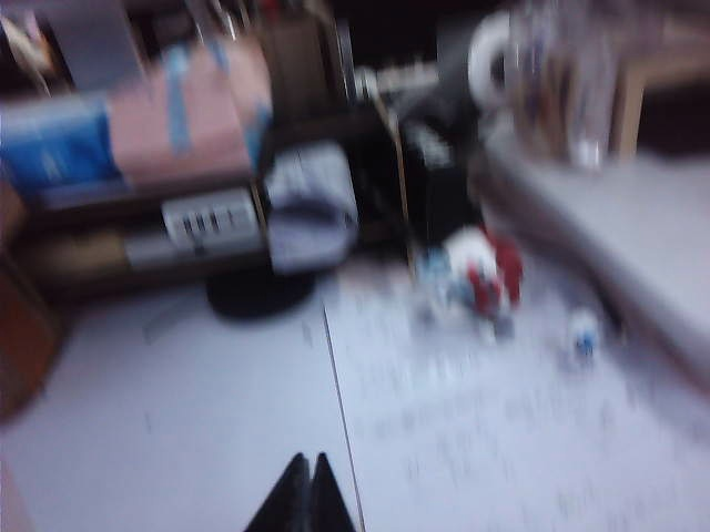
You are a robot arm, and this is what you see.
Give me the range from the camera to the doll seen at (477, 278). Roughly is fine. 366 millimeters
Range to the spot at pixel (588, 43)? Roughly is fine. 436 millimeters
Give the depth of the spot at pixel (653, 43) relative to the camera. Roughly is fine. 449 millimeters
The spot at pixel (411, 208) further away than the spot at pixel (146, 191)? yes
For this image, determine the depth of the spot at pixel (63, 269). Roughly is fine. 460 millimeters
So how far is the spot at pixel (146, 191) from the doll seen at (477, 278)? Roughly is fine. 283 millimeters
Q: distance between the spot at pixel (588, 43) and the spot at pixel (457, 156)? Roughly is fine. 144 millimeters
